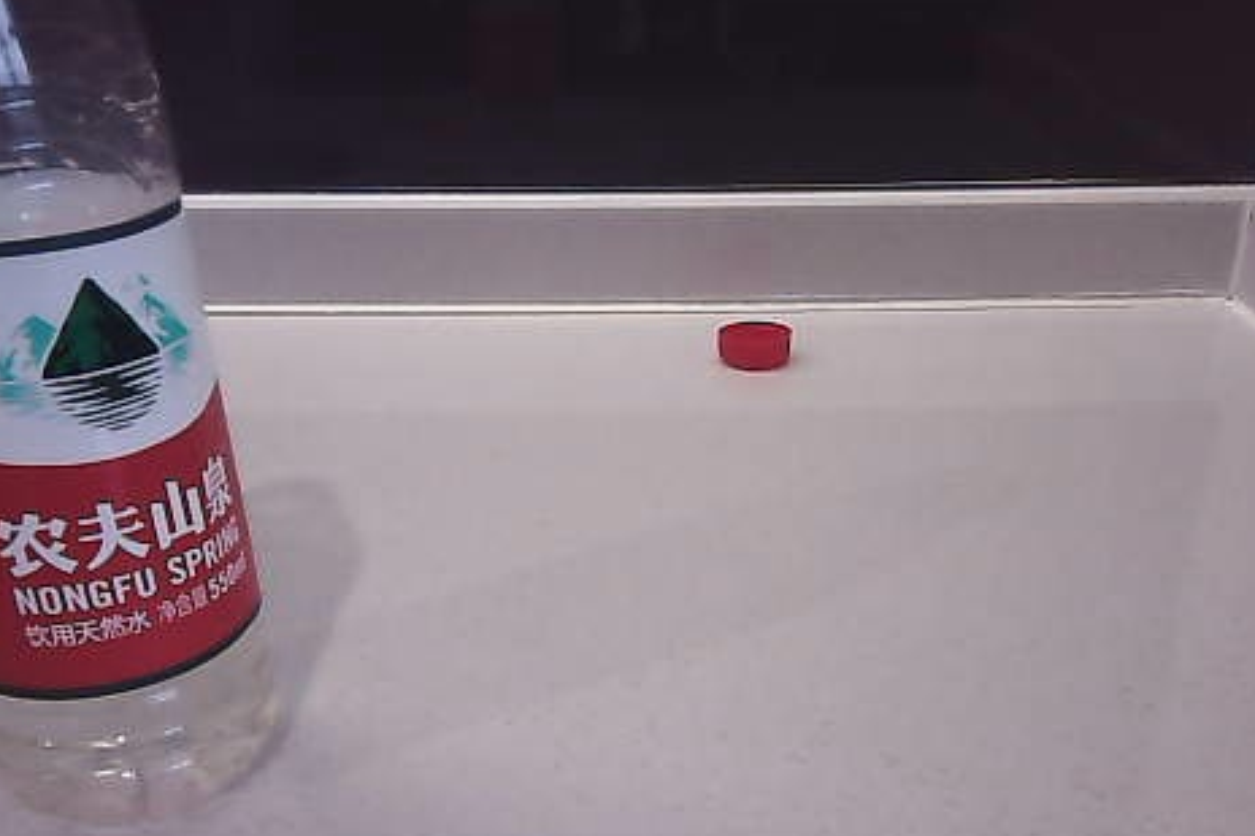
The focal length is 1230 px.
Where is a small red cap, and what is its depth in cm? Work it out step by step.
Location: (755, 344)
Endpoints: (718, 346), (791, 346)
Apparent size = 791 − 718 = 73 px
Actual size ≈ 3.3 cm
Distance = focal length × actual size ÷ apparent size = 1230 × 3.3 ÷ 73 = 55.6 cm
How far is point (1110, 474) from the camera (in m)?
0.447
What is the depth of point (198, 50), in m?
0.607
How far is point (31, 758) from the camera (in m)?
0.266
